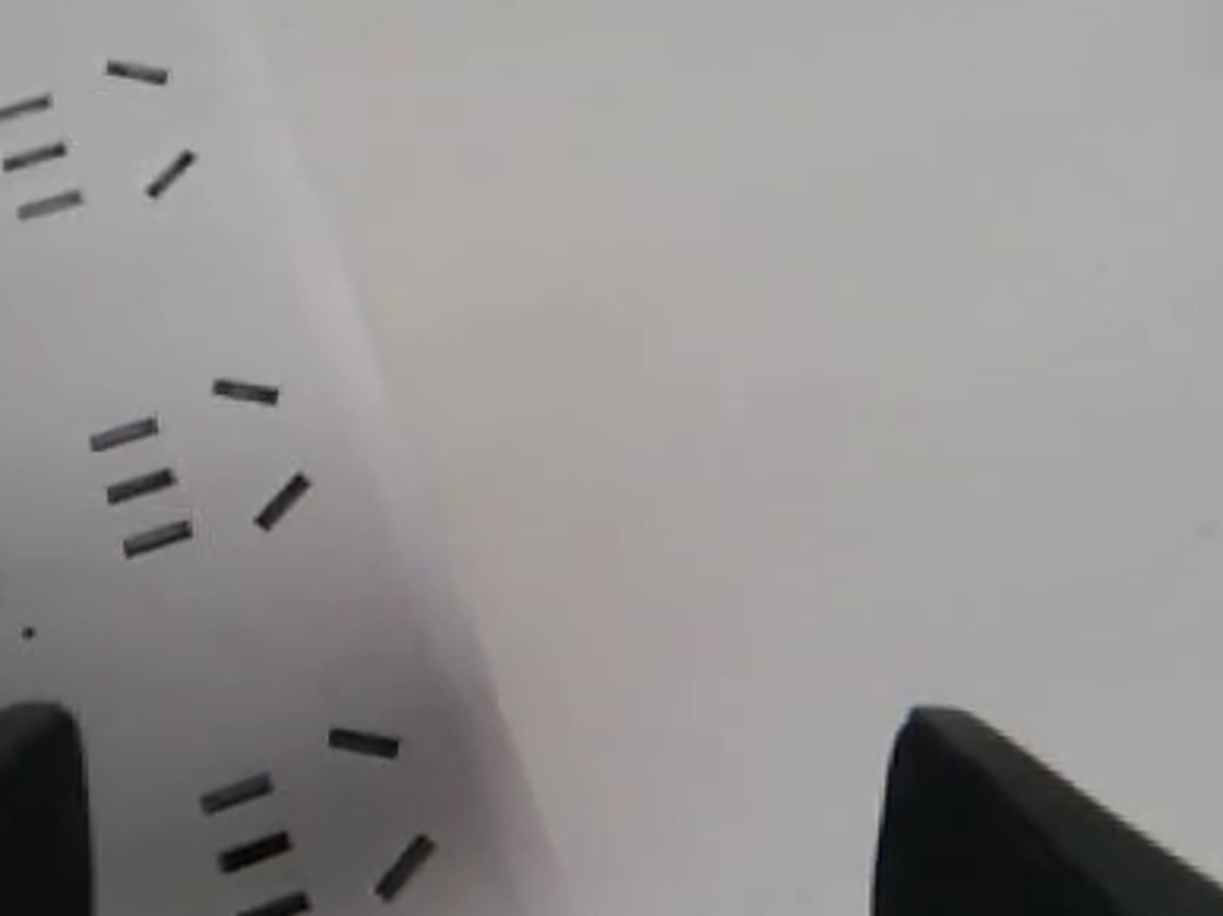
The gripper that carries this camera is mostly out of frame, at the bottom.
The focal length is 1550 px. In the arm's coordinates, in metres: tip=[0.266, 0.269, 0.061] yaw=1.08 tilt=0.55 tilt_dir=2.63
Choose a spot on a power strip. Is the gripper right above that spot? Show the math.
Power strip: pixel (42, 361)
Spot straight below the gripper: (462, 867)
Gap right in the image ≈ -0.048 m
Gap up in the image ≈ 0.055 m
Image right, in the arm's axes = (cos(yaw), sin(yaw)) = (cos(1.08), sin(1.08)) = (0.471, 0.882)
Image up, in the arm's axes = (-sin(yaw), cos(yaw)) = (-0.882, 0.471)
Move = gap right × image right + gap up × image up = -0.048 × (0.471, 0.882) + 0.055 × (-0.882, 0.471) = (-0.071, -0.016) m
Goal = tip + move = (0.266, 0.269) + (-0.071, -0.016) = (0.195, 0.253) m
Length of the move = √((-0.071)² + (-0.016)²) = 0.073 m
Lined up (within 0.02 m)? 0.073 ≥ 0.02, so no
